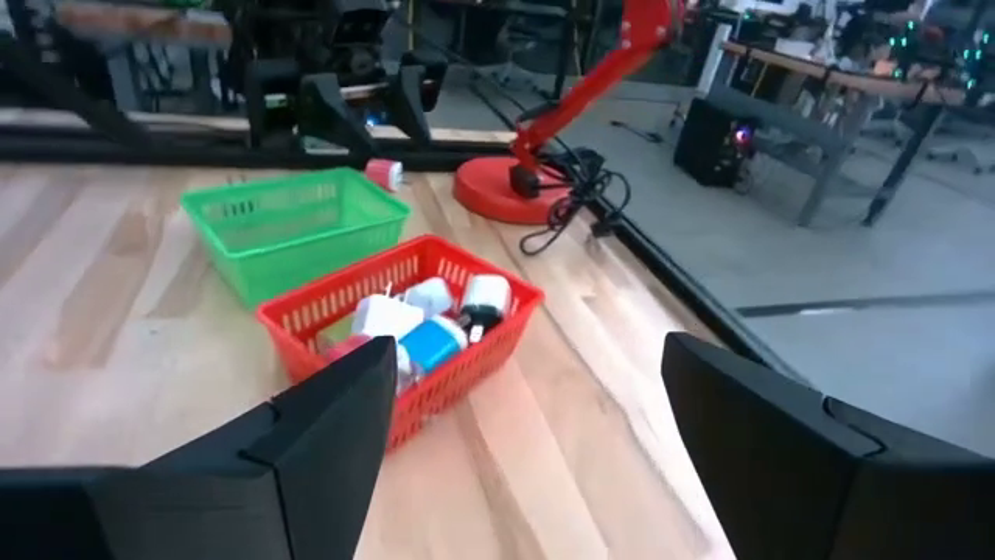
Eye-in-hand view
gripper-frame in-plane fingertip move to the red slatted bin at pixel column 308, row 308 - Left 13 centimetres and down 8 centimetres
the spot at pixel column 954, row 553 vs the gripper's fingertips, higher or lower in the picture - Lower
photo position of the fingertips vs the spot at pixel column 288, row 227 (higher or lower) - Lower
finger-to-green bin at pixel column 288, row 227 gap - 41 centimetres
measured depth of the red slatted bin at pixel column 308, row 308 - 32 centimetres
